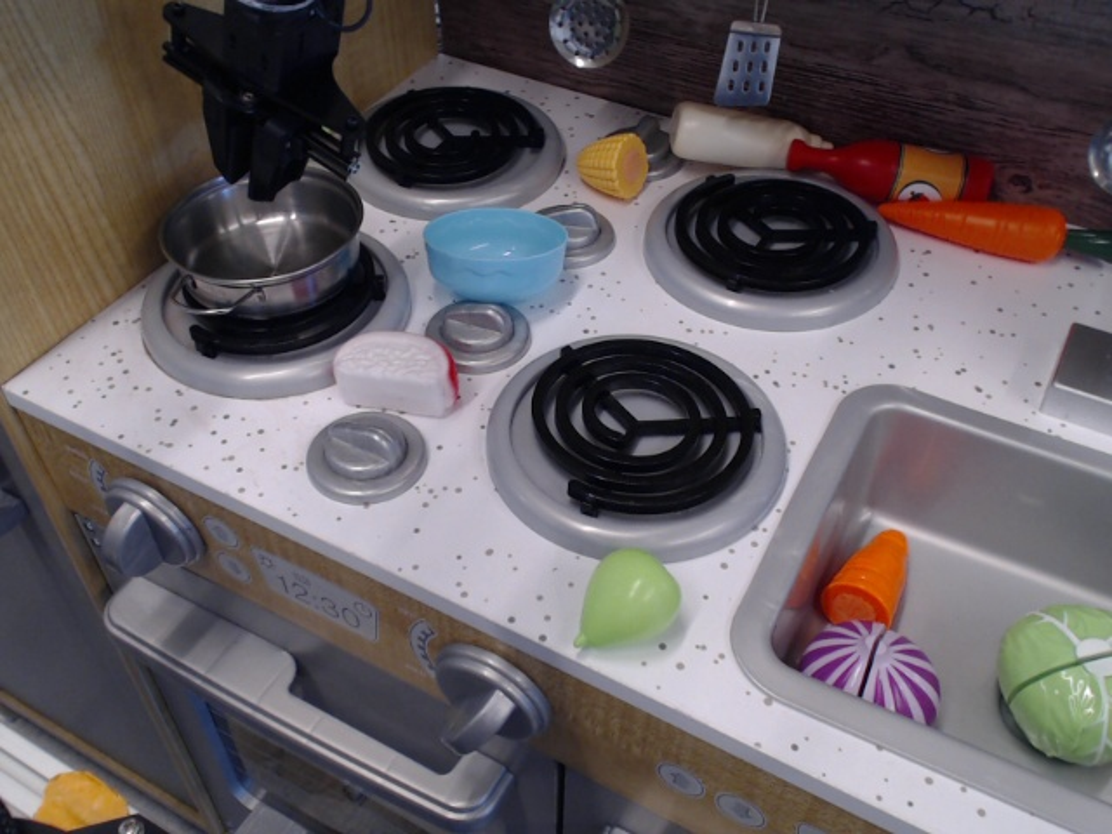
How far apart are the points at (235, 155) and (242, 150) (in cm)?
0.5
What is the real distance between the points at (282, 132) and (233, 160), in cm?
5.6
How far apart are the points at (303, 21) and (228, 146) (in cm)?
9.5
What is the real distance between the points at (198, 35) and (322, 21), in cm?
5.6
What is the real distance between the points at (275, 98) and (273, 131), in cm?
1.6
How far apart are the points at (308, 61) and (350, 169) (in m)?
0.048
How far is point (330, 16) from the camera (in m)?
0.447
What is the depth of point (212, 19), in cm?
45.9
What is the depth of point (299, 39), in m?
0.434
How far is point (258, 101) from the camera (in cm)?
46.7
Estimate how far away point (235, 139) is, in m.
0.492
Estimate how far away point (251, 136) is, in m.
0.503
